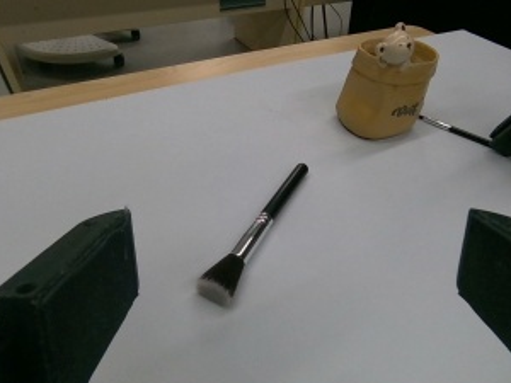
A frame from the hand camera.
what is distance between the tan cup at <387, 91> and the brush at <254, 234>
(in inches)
7.4

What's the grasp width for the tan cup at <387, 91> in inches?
3.0

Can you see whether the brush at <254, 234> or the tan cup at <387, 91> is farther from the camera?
tan cup

